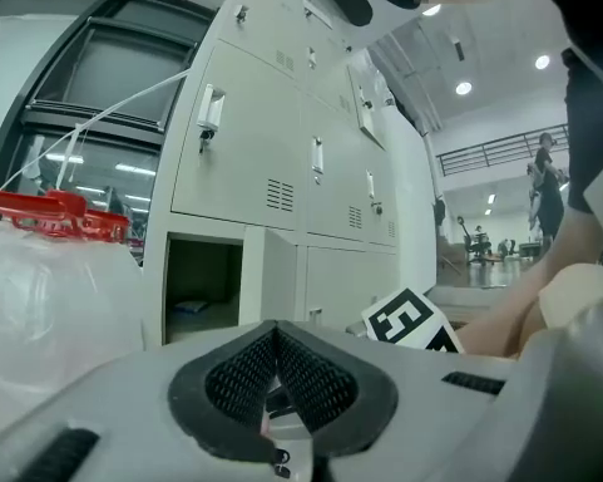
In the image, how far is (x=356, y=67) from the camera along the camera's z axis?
31.24 inches

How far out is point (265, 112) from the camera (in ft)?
1.222

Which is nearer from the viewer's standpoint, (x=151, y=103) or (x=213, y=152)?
(x=213, y=152)

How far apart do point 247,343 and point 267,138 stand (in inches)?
15.82

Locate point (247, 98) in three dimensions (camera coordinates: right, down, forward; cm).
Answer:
(-11.1, -31.5, 34.2)

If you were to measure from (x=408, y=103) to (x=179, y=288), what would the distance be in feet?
22.894

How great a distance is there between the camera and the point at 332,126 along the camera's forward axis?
551mm

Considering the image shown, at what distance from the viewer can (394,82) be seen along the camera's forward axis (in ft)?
12.921

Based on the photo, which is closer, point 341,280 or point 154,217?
point 154,217

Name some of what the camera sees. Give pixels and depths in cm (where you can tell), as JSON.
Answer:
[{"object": "bulging white plastic bag", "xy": [35, 286]}, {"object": "grey locker bank", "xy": [285, 136], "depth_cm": 40.9}]

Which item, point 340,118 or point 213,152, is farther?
point 340,118

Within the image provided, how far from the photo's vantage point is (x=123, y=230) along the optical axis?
32.0 centimetres

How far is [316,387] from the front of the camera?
0.238 feet

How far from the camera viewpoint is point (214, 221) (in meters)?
0.290

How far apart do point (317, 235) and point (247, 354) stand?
1.293 feet

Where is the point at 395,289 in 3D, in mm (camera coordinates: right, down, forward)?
(408, 209, 786)

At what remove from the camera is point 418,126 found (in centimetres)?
536.0

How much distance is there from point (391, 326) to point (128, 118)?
1285 mm
